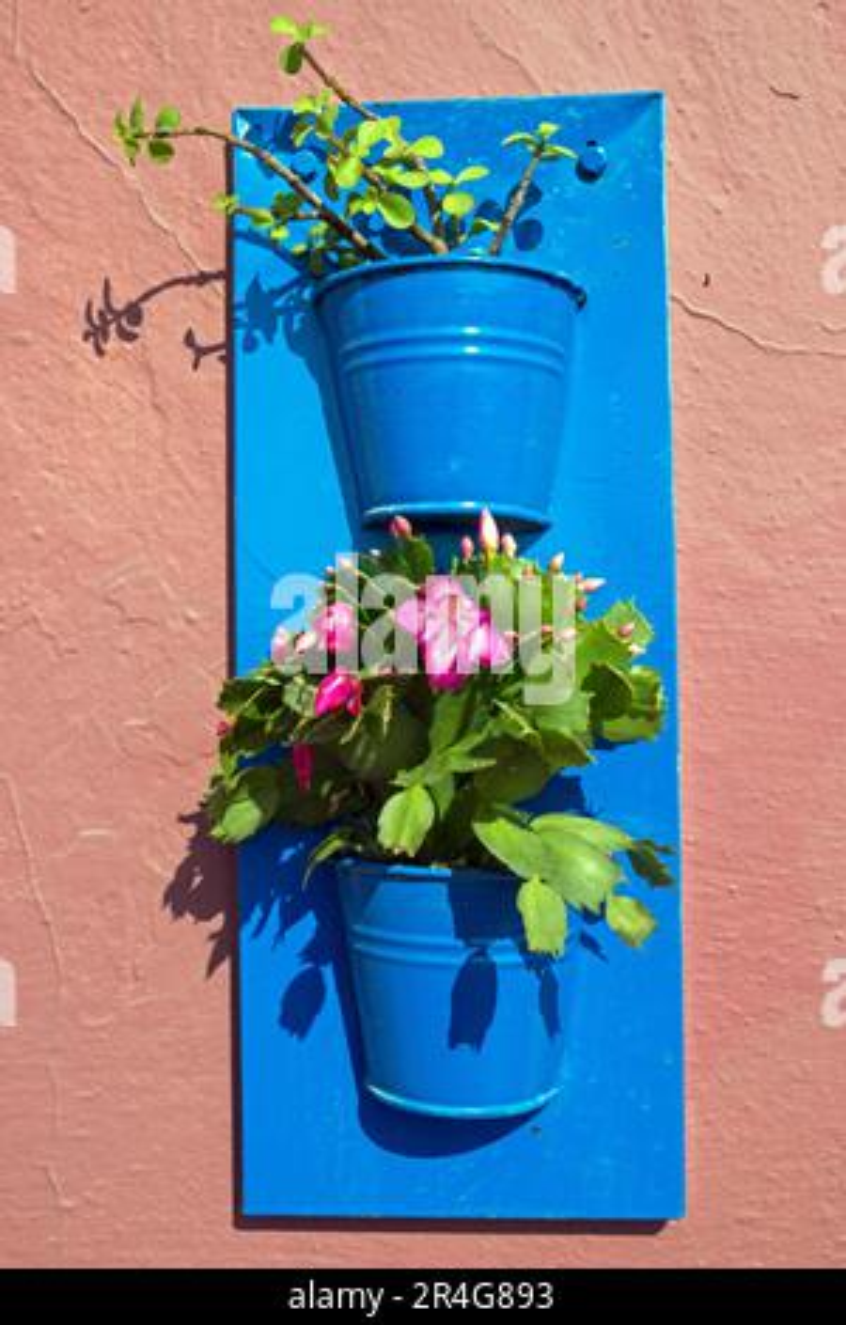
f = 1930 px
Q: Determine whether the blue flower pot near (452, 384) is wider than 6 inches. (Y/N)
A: N
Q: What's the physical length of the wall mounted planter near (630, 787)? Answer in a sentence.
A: Lengthwise, the wall mounted planter near (630, 787) comes in at around 22.8 inches.
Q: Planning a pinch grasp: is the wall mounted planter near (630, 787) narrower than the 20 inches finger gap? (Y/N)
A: Y
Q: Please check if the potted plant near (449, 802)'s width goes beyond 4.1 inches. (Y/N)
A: Y
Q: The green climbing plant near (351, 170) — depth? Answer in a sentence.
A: The distance from the camera to the green climbing plant near (351, 170) is 37.2 inches.
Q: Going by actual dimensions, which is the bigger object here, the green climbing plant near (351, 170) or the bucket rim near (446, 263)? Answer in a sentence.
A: Comparing the real dimensions of the green climbing plant near (351, 170) and the bucket rim near (446, 263), the bigger is the green climbing plant.
